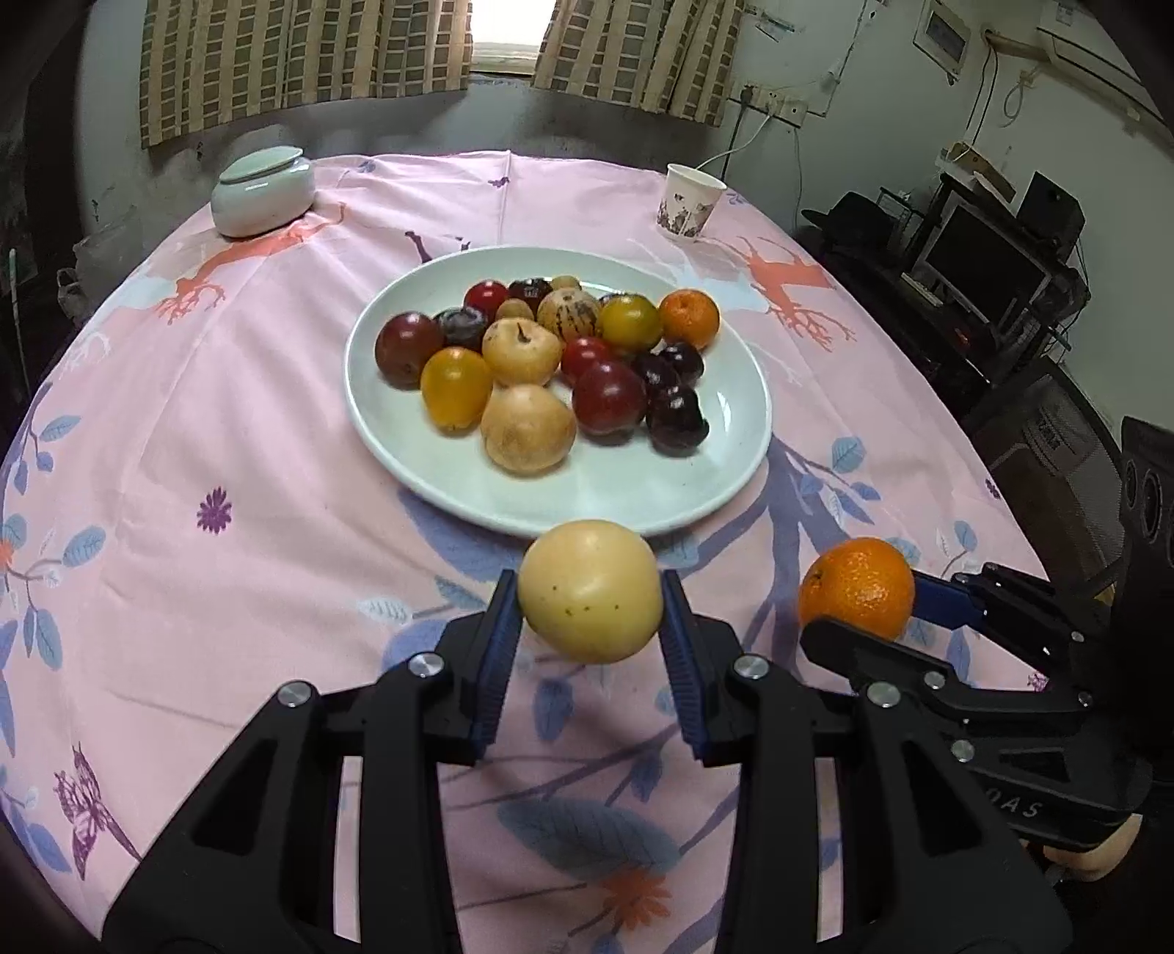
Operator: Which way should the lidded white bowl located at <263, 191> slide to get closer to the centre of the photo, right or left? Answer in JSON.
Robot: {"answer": "right"}
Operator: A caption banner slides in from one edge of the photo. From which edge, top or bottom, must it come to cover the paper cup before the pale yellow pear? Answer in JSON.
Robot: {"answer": "top"}
